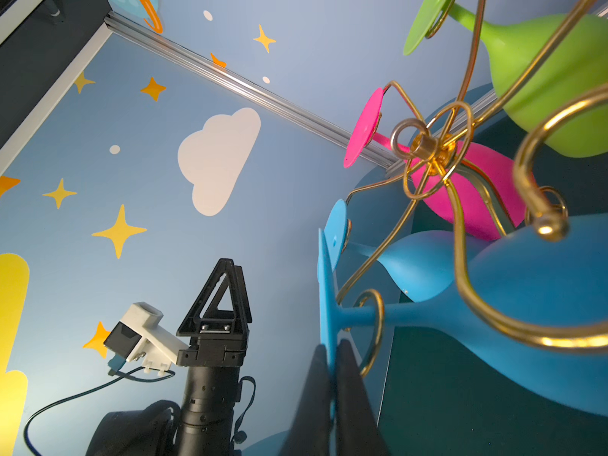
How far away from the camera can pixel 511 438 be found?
0.332m

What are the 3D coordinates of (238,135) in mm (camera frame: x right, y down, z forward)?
(-177, -241, 709)

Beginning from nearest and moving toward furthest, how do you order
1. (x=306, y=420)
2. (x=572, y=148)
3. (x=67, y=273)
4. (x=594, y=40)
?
(x=306, y=420)
(x=594, y=40)
(x=572, y=148)
(x=67, y=273)

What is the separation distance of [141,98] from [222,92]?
0.194 metres

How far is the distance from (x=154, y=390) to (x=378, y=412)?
1.615ft

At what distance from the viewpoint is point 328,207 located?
28.83 inches

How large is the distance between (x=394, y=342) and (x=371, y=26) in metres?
0.657

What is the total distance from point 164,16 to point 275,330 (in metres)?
0.748

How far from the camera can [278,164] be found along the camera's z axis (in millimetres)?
720

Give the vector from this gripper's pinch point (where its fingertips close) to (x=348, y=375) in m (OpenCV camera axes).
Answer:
(0.005, -0.004, -0.020)

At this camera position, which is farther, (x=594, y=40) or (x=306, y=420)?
(x=594, y=40)

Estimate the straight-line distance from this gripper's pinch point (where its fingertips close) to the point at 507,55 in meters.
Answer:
0.219

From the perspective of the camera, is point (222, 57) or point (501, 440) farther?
point (222, 57)

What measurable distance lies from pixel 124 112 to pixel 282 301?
584 mm

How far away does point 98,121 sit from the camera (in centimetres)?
64.0

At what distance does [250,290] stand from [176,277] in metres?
0.167

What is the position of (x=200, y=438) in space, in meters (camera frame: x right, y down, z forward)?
(-0.099, 0.192, 0.276)

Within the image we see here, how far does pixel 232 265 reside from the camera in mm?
303

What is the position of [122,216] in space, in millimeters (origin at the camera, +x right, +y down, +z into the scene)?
(-407, -27, 622)

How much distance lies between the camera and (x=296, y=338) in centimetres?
66.1

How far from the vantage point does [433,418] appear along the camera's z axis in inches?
18.20

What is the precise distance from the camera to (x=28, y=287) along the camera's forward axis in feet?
1.866

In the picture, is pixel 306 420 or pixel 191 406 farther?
pixel 191 406

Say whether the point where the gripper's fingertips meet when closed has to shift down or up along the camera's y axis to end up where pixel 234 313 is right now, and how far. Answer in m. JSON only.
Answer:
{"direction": "down", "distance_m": 0.040}

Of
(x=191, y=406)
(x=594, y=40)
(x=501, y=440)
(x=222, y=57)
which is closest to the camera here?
(x=594, y=40)

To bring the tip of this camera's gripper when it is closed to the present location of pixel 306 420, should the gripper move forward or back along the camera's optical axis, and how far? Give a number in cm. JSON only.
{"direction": "back", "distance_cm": 3.2}

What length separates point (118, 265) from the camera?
606 mm
